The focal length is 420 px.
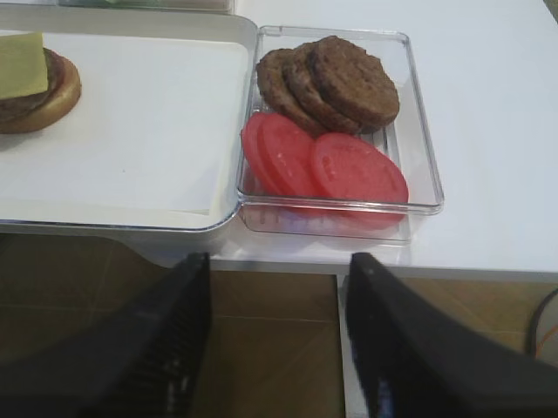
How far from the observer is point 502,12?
19.99 inches

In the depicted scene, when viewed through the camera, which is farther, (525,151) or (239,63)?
(239,63)

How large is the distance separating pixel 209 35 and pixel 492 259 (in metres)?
0.333

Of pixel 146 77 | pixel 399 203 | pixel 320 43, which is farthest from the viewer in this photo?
pixel 146 77

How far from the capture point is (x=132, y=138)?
0.357 m

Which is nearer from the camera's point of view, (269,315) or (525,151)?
(525,151)

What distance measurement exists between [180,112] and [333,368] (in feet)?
2.887

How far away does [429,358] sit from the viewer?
2.57 inches

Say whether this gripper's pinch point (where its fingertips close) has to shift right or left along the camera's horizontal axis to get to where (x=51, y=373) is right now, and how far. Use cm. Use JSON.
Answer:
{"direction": "left", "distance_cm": 3.1}

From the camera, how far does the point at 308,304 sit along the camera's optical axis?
45.62 inches

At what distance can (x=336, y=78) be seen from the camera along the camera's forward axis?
0.327 m

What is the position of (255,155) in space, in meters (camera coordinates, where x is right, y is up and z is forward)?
(-0.017, 0.026, 0.273)

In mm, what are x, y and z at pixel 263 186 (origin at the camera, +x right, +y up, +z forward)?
(-11, 6, 275)

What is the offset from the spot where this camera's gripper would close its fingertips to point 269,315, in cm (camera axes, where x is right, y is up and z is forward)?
(-3.0, -29.5, 101.4)

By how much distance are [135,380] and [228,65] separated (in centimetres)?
39.0

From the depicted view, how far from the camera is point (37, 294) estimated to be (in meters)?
1.144

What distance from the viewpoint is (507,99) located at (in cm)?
41.3

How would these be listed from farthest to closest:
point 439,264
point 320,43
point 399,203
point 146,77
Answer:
point 146,77
point 320,43
point 439,264
point 399,203

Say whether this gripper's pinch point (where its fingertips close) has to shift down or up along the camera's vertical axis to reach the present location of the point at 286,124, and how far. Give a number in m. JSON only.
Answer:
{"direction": "up", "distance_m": 0.078}

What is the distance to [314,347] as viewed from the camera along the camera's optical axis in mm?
1094

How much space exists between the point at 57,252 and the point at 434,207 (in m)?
1.211

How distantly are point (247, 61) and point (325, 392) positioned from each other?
87.1 cm

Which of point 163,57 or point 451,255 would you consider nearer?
point 451,255

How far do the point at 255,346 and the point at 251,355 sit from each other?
0.082 feet

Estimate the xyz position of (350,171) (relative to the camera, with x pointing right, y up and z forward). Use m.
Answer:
(0.051, 0.018, 0.315)

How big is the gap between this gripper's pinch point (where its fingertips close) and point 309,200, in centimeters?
14.8

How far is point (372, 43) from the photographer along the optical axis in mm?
382
